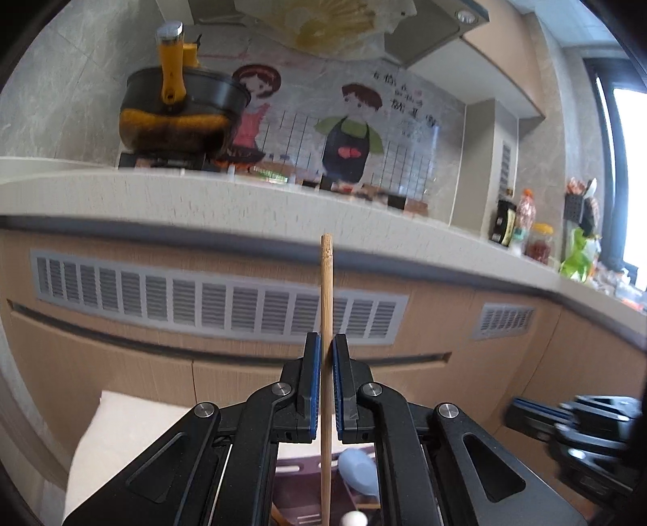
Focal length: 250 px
Query: Is point (491,160) less than 20 inches away from where the picture was taken?
Result: no
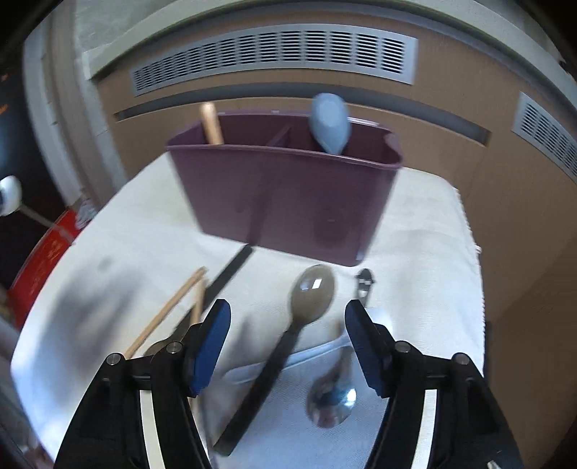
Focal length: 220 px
Query: Is point (130,134) less than 42 inches away from where the picture was taken?
Result: yes
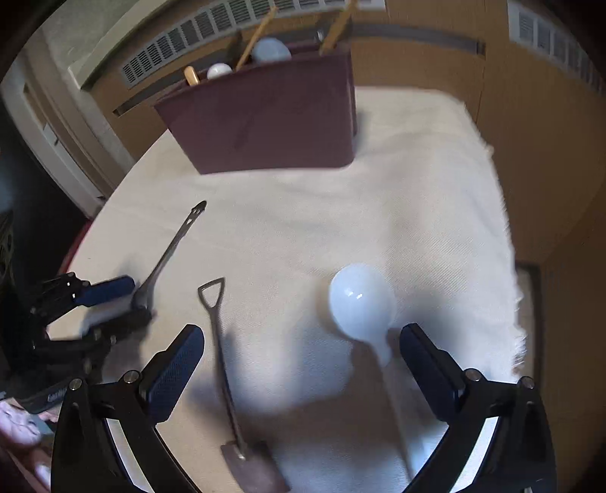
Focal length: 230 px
Query: Is point (444,223) less than 2.5 inches away from where the picture was taken?
Result: no
